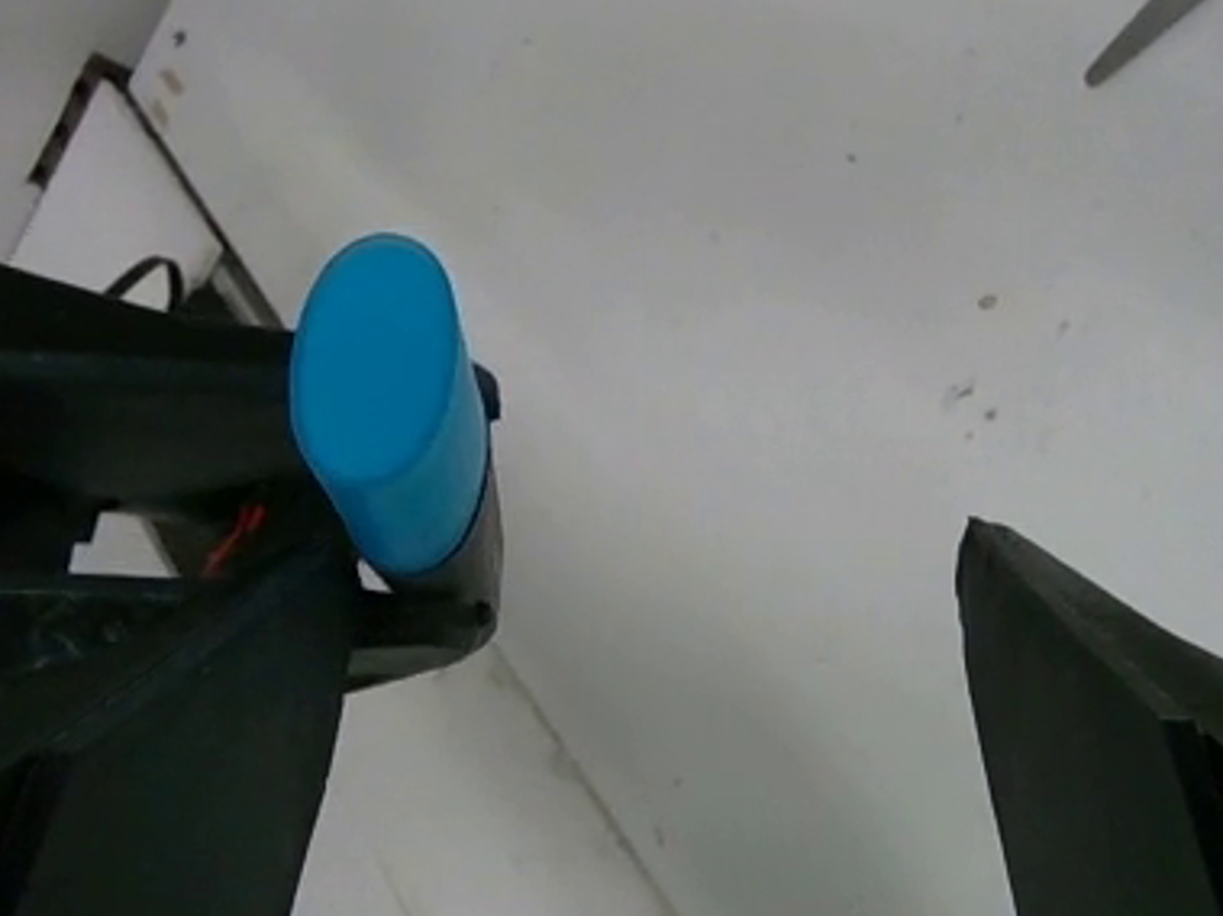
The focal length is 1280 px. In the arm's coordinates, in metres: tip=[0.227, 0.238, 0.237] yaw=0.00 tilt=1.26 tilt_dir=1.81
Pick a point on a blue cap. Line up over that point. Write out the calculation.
Blue cap: pixel (388, 401)
Where the gripper would land: (655, 557)
Gap right in the picture ≈ 0.003 m
Gap up in the picture ≈ 0.009 m
Picture right, in the arm's axes = (cos(yaw), sin(yaw)) = (cos(0.00), sin(0.00)) = (1.000, 0.000)
Picture up, in the arm's axes = (-sin(yaw), cos(yaw)) = (0.000, 1.000)
Move = gap right * picture right + gap up * picture up = 0.003 * (1.000, 0.000) + 0.009 * (0.000, 1.000) = (0.003, 0.009) m
Goal = tip + move = (0.227, 0.238) + (0.003, 0.009) = (0.230, 0.247) m
Length of the move = sqrt(0.003^2 + 0.009^2) = 0.009 m
Lined up already (within 0.02 m)? 0.009 < 0.02, so yes
